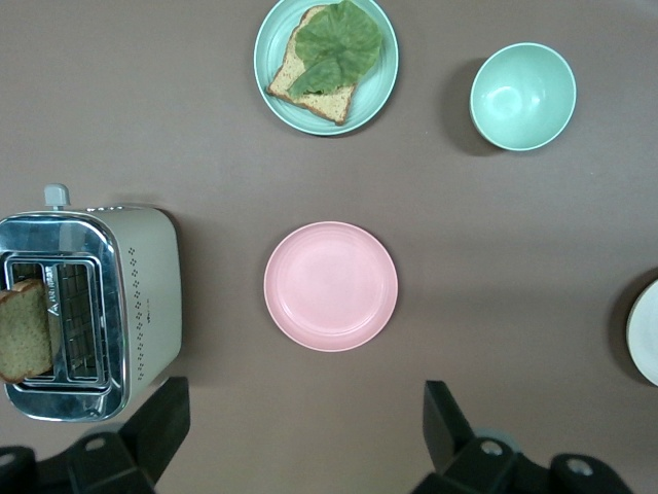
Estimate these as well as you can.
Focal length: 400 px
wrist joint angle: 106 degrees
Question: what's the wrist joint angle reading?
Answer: 106 degrees

Question: From where this photo was taken, how far away is the pink plate near <331, 286>?
Answer: about 62 centimetres

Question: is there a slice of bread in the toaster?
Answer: yes, there's one sticking out

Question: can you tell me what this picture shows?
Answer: a robot's view of a grayish surface with a silver and white toaster holding bread, a mint plate with bread and a green leaf on it, an empty pink plate, a mint bowl and part of a white dish at the edge.

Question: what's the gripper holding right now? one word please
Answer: nothing

Question: Estimate how far from the lens the spot at pixel <596, 425> is.
Answer: about 63 centimetres

